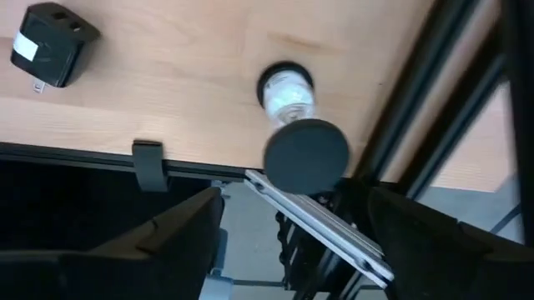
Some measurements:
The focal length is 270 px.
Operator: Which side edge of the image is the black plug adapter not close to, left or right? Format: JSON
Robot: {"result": "right"}
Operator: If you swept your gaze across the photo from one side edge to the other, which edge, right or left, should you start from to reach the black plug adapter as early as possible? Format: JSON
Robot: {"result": "left"}
